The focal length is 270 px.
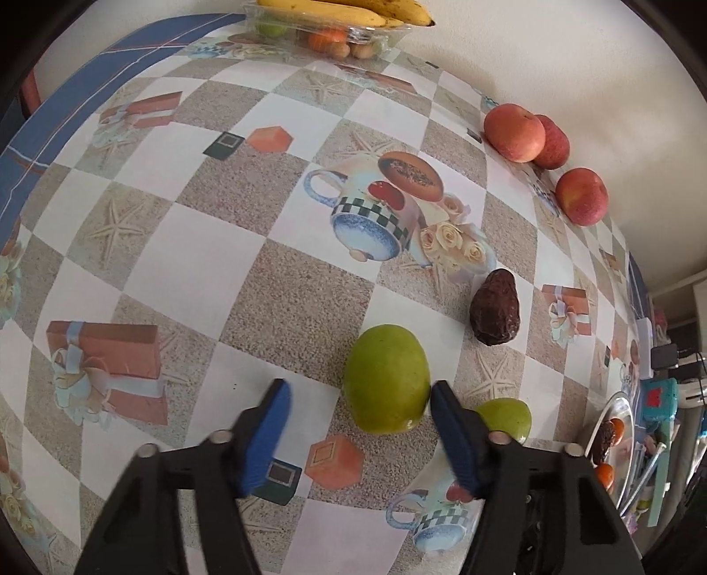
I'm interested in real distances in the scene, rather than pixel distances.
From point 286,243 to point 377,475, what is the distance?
5.19 inches

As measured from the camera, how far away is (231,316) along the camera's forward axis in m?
0.121

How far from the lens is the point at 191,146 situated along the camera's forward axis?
0.130m

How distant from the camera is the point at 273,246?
5.35 inches

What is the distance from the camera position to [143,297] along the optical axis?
108 mm

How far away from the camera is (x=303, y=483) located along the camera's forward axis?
0.112m

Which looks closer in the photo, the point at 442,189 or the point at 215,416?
the point at 215,416

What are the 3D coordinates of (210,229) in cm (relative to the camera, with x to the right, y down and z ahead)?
(-7.9, -4.4, 12.7)

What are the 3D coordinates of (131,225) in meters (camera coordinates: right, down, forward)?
(-0.131, -0.049, 0.111)

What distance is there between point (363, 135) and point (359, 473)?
0.217 metres

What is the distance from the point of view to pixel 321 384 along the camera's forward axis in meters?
0.128

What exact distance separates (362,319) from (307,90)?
0.630 feet

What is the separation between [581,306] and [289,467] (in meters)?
0.291

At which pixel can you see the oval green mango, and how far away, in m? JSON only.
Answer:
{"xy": [388, 378], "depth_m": 0.103}

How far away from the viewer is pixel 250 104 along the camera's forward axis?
14.9 cm

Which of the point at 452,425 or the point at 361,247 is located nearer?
the point at 452,425

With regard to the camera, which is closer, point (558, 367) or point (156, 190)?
point (156, 190)

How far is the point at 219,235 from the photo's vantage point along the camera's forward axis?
12.8cm
